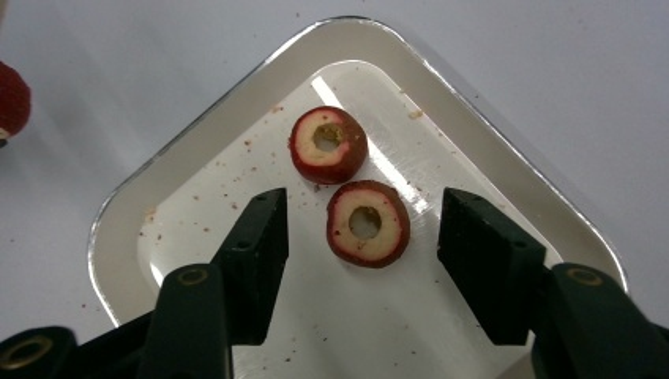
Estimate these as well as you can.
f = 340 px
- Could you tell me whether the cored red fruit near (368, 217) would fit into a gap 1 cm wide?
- No
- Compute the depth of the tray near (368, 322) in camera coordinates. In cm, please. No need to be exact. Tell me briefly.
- Depth: 13 cm.
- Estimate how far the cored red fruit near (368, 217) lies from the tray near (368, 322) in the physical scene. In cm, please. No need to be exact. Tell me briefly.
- Around 4 cm.
